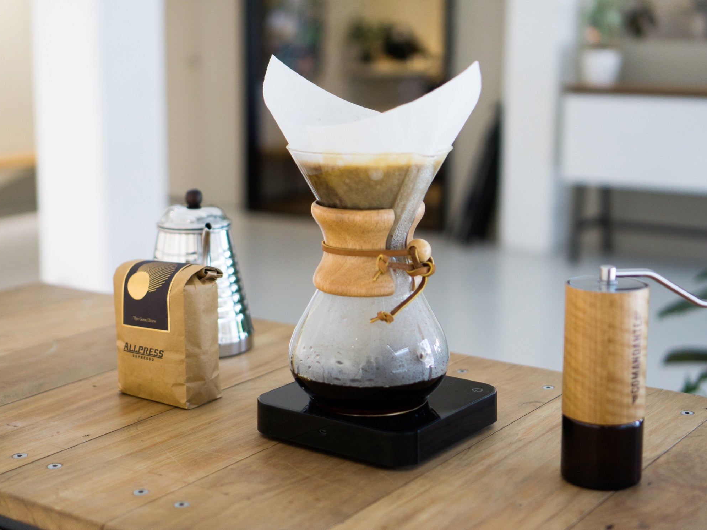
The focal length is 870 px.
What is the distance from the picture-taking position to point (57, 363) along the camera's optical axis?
3.90 feet

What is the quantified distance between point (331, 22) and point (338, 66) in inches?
13.2

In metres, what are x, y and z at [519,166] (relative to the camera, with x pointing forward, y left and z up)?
(5.30, -1.01, 0.60)

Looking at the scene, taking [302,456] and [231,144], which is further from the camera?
[231,144]

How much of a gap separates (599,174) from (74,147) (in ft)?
9.70

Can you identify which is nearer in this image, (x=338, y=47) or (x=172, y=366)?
(x=172, y=366)

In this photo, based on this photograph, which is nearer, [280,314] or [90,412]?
[90,412]

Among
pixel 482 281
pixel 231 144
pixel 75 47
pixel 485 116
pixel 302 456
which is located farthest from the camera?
pixel 231 144

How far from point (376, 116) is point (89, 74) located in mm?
2451

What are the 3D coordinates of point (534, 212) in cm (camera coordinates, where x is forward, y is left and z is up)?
(529, -110, 32)

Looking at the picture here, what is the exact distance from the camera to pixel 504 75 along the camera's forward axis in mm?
5386

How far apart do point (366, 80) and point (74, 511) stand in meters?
6.35

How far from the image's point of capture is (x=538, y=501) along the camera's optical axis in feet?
2.59

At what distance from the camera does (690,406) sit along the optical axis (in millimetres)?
1042

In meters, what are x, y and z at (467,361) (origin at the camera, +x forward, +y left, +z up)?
(1.23, -0.16, -0.14)

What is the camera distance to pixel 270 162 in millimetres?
6894

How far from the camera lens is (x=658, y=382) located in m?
2.98

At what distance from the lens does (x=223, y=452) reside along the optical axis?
2.95 ft

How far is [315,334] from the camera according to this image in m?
0.89

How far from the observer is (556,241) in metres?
5.33

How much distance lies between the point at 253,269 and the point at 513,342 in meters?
1.79

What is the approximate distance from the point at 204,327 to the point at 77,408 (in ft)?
0.59

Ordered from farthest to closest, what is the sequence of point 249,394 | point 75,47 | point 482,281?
point 482,281 → point 75,47 → point 249,394
